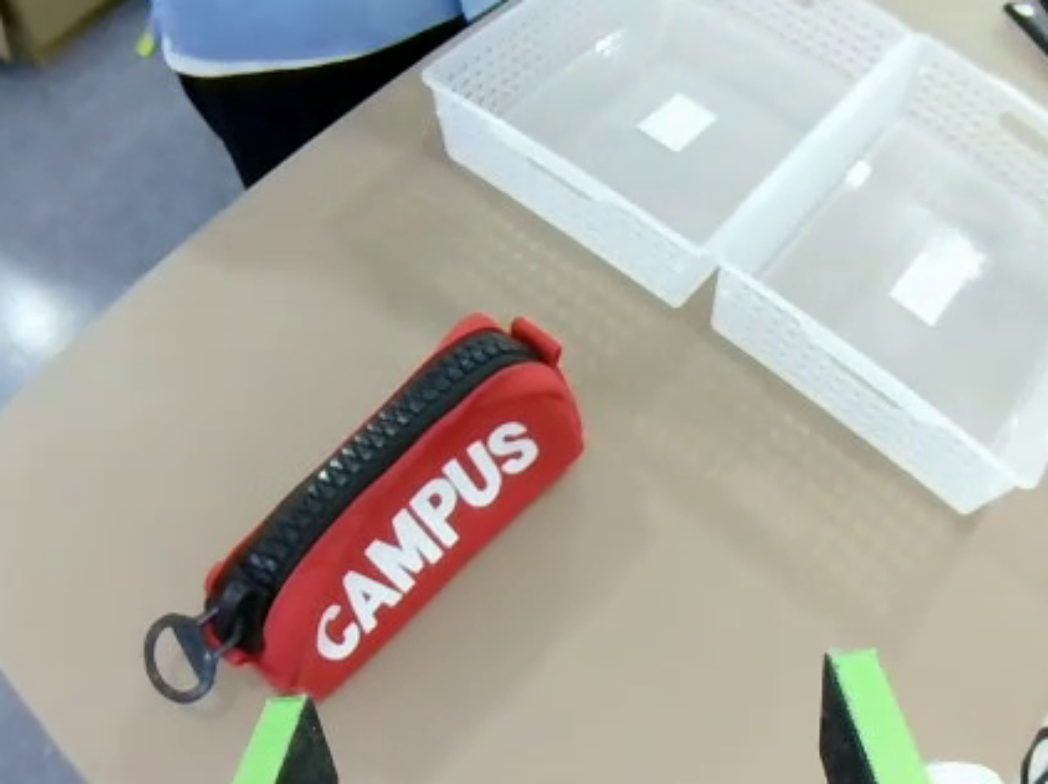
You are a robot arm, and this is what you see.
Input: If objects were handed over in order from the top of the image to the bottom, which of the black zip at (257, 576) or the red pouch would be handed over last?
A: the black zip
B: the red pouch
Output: A
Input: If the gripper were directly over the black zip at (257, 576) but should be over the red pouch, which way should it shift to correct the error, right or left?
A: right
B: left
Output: A
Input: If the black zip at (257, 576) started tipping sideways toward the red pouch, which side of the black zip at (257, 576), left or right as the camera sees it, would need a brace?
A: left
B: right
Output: B
